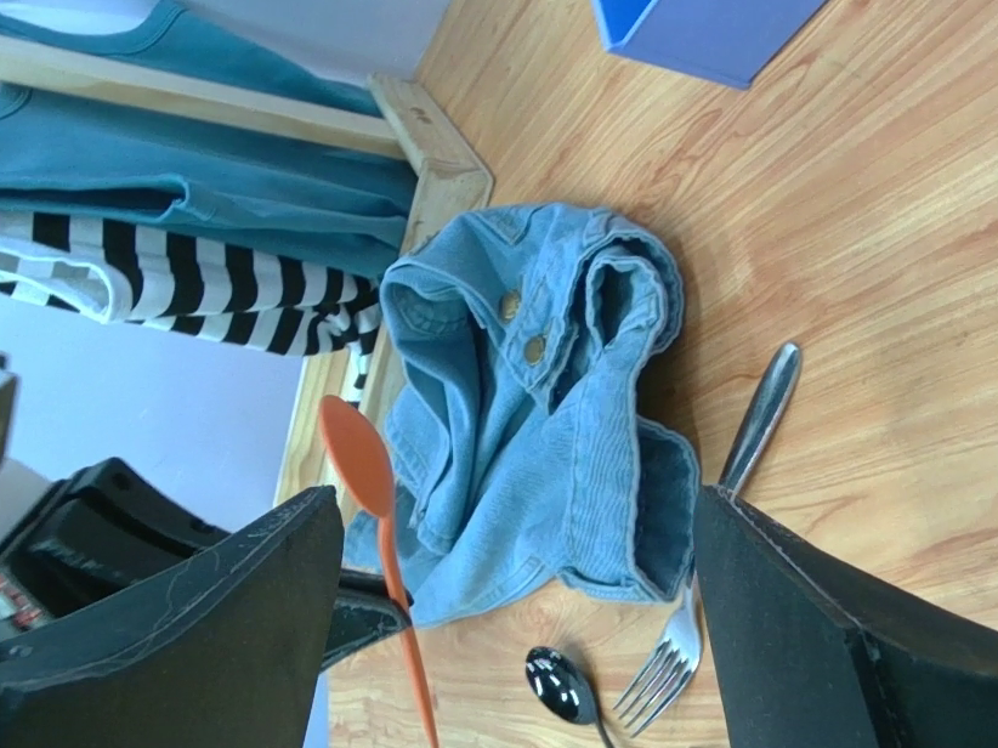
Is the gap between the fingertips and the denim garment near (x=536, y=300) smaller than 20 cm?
No.

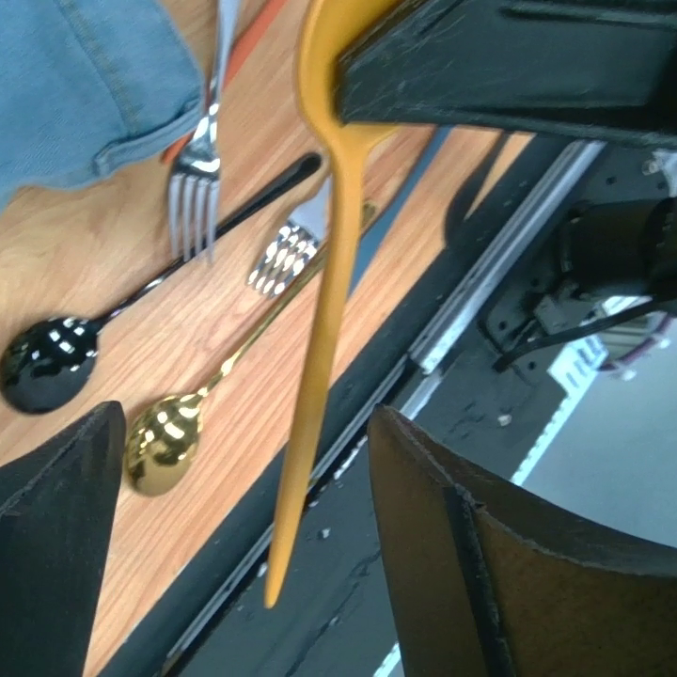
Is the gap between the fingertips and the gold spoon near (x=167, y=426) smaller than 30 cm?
Yes.

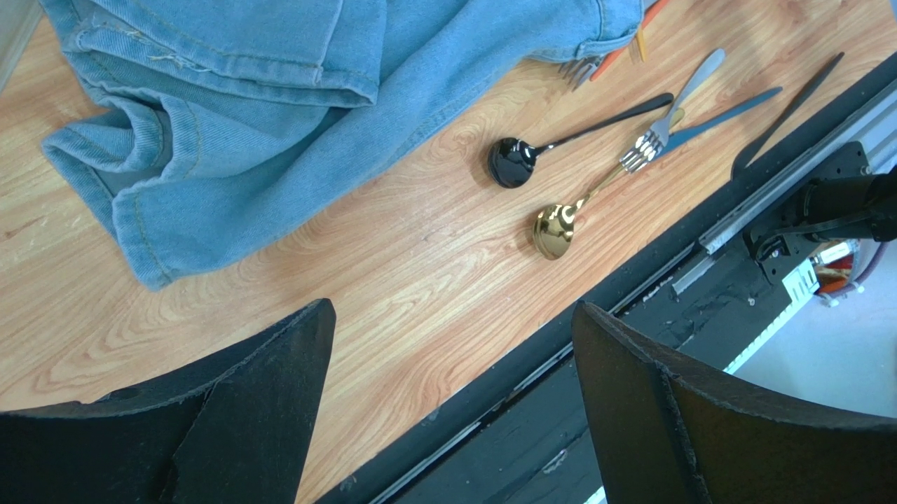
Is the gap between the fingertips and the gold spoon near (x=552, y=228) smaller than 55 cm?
Yes.

